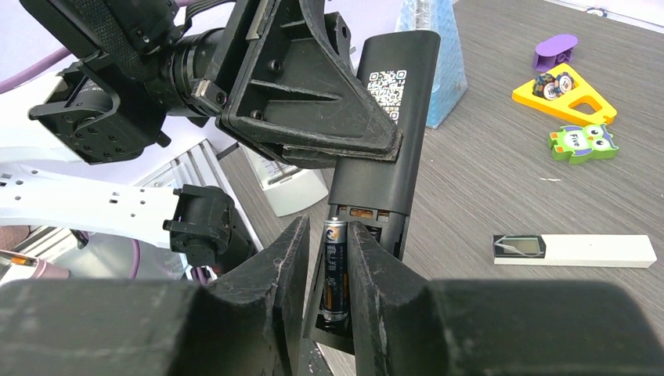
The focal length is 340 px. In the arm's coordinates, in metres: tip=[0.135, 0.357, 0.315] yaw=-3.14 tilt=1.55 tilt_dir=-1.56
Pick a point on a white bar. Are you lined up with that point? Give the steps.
White bar: at (600, 251)
Going straight down, the gripper lands at: (327, 227)
Error right in the picture ~ 0.217 m
Error up in the picture ~ 0.093 m, ignoring height (the point only appears below the landing spot because of the viewpoint)
Picture right, in the arm's axes = (cos(yaw), sin(yaw)) = (cos(-3.14), sin(-3.14)) = (-1.000, -0.002)
Picture up, in the arm's axes = (-sin(yaw), cos(yaw)) = (0.002, -1.000)
Move = error right * picture right + error up * picture up = 0.217 * (-1.000, -0.002) + 0.093 * (0.002, -1.000) = (-0.217, -0.093) m
New position = tip + move = (0.135, 0.357) + (-0.217, -0.093) = (-0.082, 0.264) m
Distance to move = sqrt((-0.217)**2 + (-0.093)**2) = 0.236 m
Lined up (within 0.02 m)? 0.236 >= 0.02, so no
